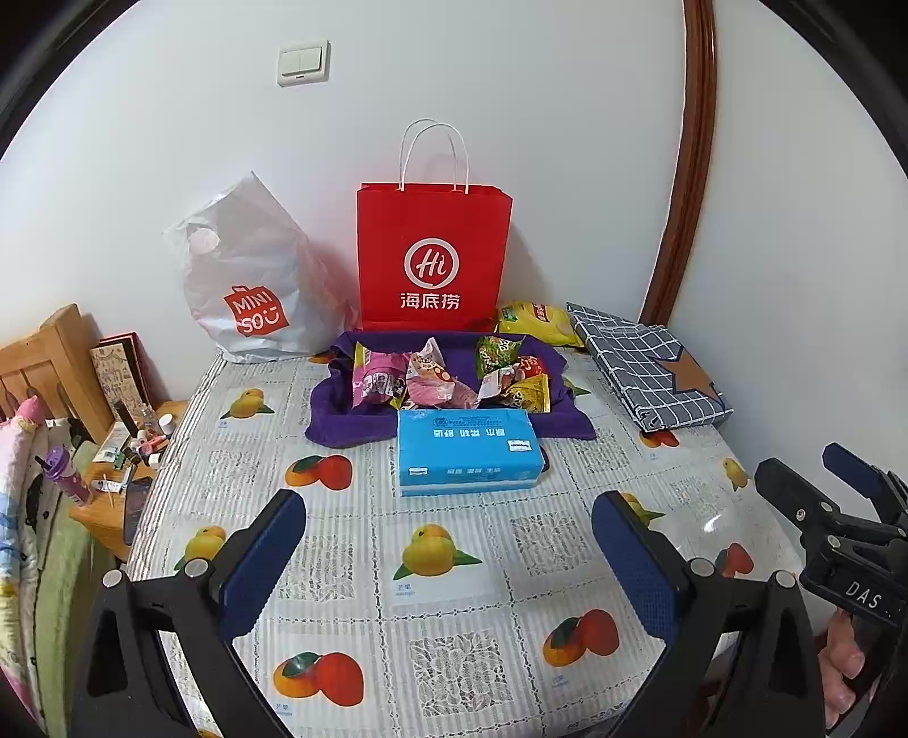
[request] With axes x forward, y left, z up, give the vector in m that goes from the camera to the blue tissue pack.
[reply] 0.356, -0.021, -0.059
